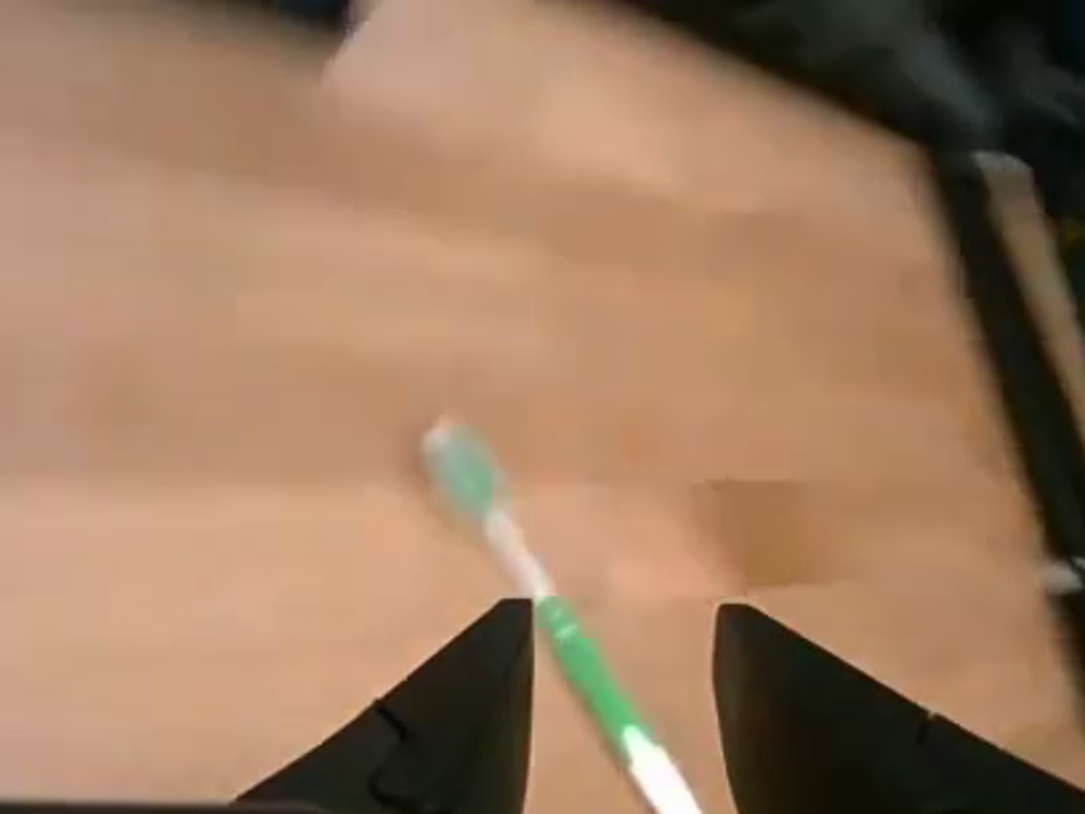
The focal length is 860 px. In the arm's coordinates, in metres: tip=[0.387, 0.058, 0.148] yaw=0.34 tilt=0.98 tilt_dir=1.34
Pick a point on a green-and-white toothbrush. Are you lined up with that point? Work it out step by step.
Green-and-white toothbrush: at (461, 461)
Going straight down, the gripper lands at: (213, 755)
Error right in the picture ≈ 0.065 m
Error up in the picture ≈ 0.099 m
Picture right, in the arm's axes = (cos(yaw), sin(yaw)) = (cos(0.34), sin(0.34)) = (0.943, 0.333)
Picture up, in the arm's axes = (-sin(yaw), cos(yaw)) = (-0.333, 0.943)
Move = error right × picture right + error up × picture up = 0.065 × (0.943, 0.333) + 0.099 × (-0.333, 0.943) = (0.028, 0.115) m
Goal = tip + move = (0.387, 0.058) + (0.028, 0.115) = (0.415, 0.173) m
Distance to move = √(0.028² + 0.115²) = 0.118 m
Lined up (within 0.02 m)? 0.118 ≥ 0.02, so no
